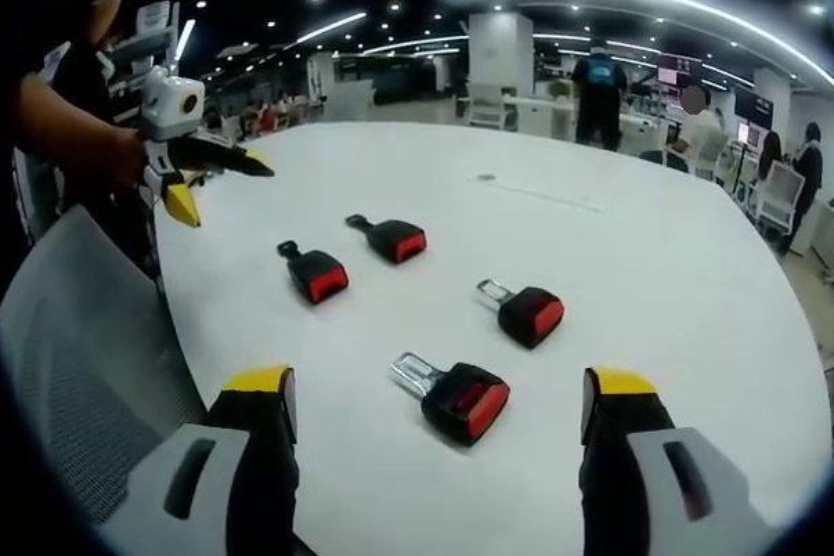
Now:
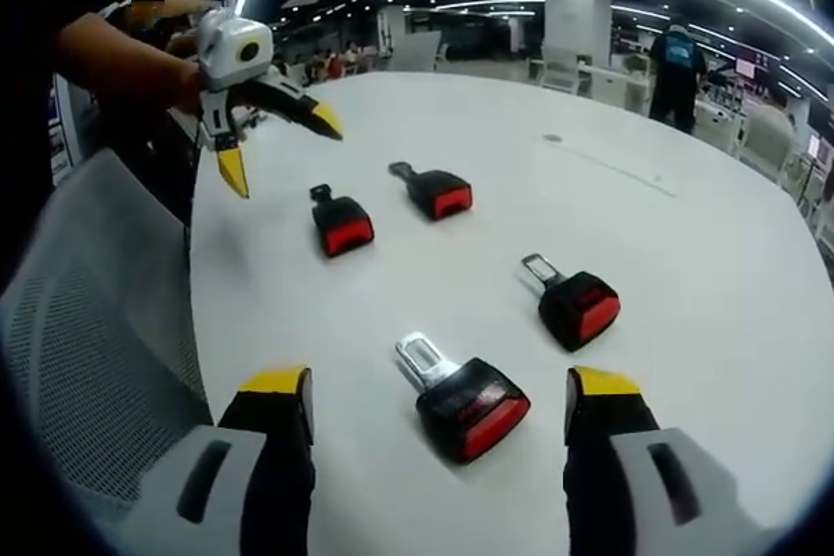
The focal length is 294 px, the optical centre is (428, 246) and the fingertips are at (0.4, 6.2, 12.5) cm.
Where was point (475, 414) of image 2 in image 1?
[470, 401]
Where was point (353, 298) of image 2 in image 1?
[342, 334]
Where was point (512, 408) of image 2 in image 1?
[498, 392]
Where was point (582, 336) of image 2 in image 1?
[537, 336]
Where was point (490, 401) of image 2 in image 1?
[479, 390]
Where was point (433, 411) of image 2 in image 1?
[436, 406]
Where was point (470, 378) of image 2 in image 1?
[459, 376]
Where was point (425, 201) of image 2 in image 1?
[386, 248]
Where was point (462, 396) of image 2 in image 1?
[457, 390]
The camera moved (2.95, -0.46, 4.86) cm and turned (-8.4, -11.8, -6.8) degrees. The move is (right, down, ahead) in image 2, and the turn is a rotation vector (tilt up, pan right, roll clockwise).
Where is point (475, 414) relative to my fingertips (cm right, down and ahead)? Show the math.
Same point in image 1: (470, 401)
Lens distortion: large, but it mostly cancels out here
Corrected for the turn = (470, 401) rotated by (8.4, 11.8, 6.8) degrees = (513, 362)
Shift in y = 362 - 414 = -52 px
Pixels from centre = 362 - 246 = 116 px
Depth = (focal length * move down - pixels from centre * move ahead) / shift = (294 * (-0.46) - 116 * 4.86) / (-52) = (-135.24 - 563.76) / (-52) = -699 / (-52) = 13.4 cm
Right of the camera: about 2.4 cm
Down from the camera: about 8.8 cm
From the fingertips = (right, down, depth) - fingertips = (2.4, 8.8, 13.4) - (0.4, 6.2, 12.5) = (2.0, 2.6, 0.9) cm
Between the fingers? no
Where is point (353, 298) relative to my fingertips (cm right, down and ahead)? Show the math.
Same point in image 1: (342, 334)
Lens distortion: too large to triangulate
Depth: about 23.4 cm
Right of the camera: about -6.2 cm
Down from the camera: about 4.3 cm
From the fingertips = (right, down, depth) - fingertips = (-6.2, 4.3, 23.4) - (0.4, 6.2, 12.5) = (-6.6, -1.9, 10.9) cm
Between the fingers? no
